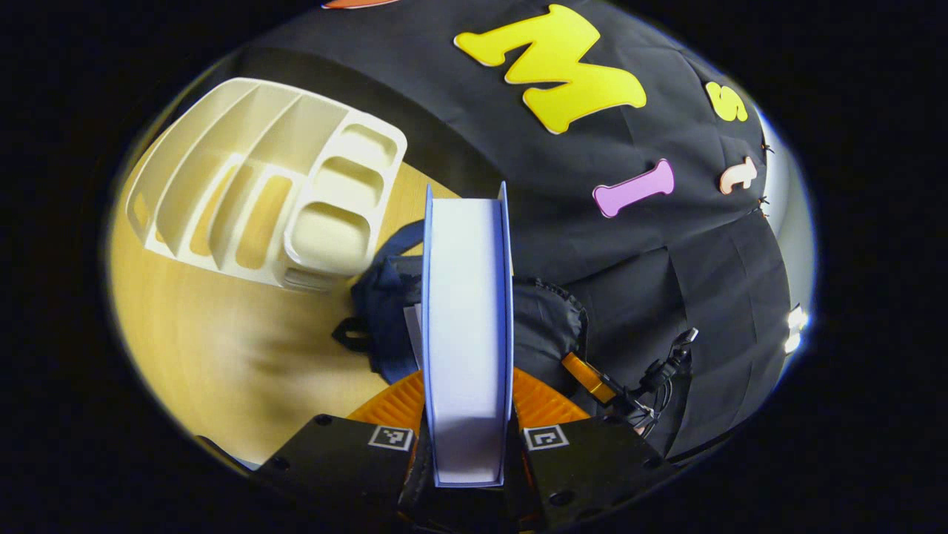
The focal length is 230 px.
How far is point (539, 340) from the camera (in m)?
0.349
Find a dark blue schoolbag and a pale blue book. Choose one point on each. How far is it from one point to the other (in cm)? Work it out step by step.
Dark blue schoolbag: at (378, 304), depth ≈ 34.7 cm
Pale blue book: at (466, 334), depth ≈ 10.6 cm
Difference in the image plane ≈ 14.9 cm
Depth difference = 34.7 - 10.6 = 24.1 cm
Straight-line distance = sqrt(difference in the image plane^2 + depth difference^2) = sqrt(14.9^2 + 24.1^2) = 28.3 cm
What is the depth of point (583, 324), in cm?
34.6
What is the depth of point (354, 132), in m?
0.222
